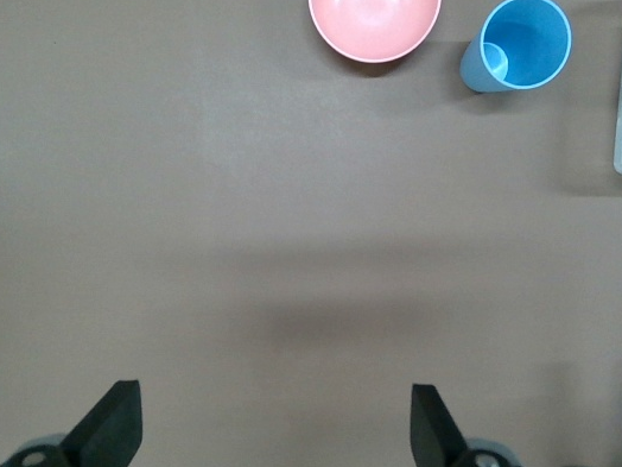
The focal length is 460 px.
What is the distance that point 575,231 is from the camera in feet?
1.774

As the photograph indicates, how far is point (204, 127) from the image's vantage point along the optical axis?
20.92 inches

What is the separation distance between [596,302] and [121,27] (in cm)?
64.6

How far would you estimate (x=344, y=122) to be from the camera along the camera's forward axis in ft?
1.733

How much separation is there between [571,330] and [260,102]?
0.463 metres

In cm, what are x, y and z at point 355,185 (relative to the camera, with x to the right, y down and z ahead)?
(5.2, -5.6, 53.8)

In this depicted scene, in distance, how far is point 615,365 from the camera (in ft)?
1.844

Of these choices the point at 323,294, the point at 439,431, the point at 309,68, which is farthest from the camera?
the point at 323,294

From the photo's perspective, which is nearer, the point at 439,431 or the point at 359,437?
the point at 439,431

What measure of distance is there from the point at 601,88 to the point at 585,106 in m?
0.026

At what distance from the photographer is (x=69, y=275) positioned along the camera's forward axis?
1.830 feet

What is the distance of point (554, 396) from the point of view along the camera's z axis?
0.569 m

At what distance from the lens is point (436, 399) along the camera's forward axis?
0.444 feet

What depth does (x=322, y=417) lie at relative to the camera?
578mm

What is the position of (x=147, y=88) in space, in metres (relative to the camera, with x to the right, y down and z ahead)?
(-0.189, -0.168, 0.526)

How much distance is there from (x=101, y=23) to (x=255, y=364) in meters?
0.440

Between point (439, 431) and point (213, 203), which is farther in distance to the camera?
point (213, 203)

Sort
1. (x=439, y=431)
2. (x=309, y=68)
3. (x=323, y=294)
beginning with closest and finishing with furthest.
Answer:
1. (x=439, y=431)
2. (x=309, y=68)
3. (x=323, y=294)

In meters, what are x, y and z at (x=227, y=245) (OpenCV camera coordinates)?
(-0.100, 0.014, 0.549)

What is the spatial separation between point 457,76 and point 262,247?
0.299 meters

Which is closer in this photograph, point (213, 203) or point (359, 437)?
point (213, 203)

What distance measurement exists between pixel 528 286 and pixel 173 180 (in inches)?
17.41

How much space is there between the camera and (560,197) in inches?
21.10
